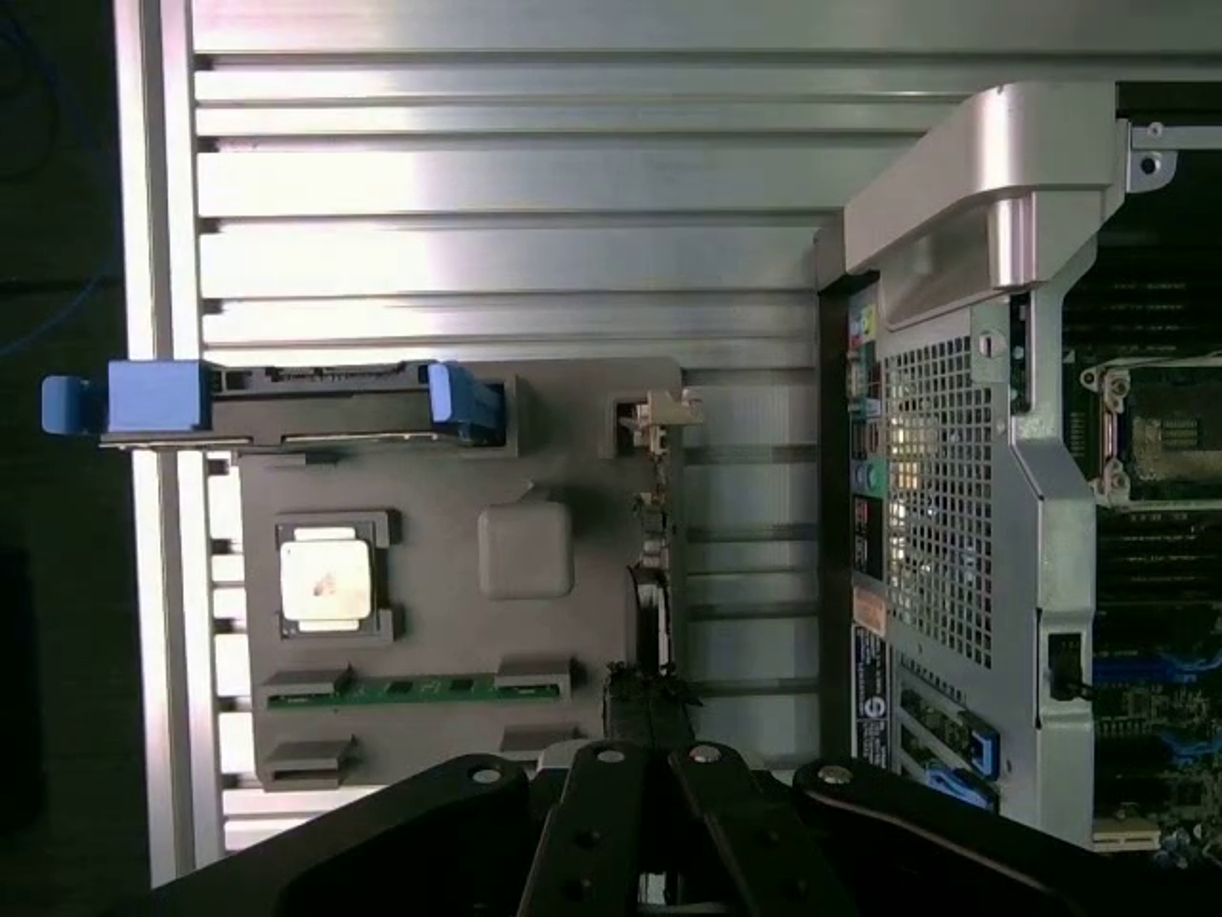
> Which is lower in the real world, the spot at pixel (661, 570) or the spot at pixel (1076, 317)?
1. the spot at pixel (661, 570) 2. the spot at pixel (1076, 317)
2. the spot at pixel (1076, 317)
